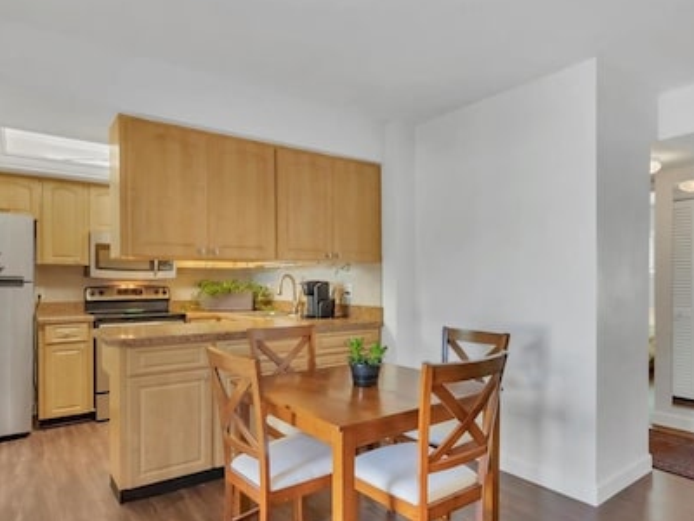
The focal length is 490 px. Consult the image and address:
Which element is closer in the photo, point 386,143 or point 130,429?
point 130,429

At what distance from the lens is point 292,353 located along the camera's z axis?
2.74 metres

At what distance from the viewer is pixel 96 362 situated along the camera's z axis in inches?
174

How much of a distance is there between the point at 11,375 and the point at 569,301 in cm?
413

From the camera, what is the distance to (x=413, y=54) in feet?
9.03

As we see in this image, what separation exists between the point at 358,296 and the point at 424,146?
1288 mm

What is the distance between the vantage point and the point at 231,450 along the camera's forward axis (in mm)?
2102

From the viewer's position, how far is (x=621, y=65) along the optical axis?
284 cm

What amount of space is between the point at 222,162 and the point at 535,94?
1.98 metres

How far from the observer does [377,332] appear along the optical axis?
3778 mm

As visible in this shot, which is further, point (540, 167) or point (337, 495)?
point (540, 167)

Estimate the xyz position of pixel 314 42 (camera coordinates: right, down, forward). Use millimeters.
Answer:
(-162, -1118, 2624)

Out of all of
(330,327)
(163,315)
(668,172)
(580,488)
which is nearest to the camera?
(580,488)

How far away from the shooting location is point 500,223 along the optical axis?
3.20m

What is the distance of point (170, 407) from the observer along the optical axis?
2.86m

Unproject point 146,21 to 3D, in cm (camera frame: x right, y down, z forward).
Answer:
(-94, -112, 242)

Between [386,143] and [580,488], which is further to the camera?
[386,143]

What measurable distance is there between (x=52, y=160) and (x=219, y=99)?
2.08 meters

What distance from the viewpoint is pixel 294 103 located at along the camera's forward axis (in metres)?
3.41

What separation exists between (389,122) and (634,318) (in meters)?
2.21

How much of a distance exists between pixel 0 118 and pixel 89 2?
119cm

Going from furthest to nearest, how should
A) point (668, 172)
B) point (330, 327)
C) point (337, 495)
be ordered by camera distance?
point (668, 172) > point (330, 327) > point (337, 495)

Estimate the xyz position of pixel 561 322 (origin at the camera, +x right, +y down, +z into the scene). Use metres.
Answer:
(1.25, 0.36, 2.83)
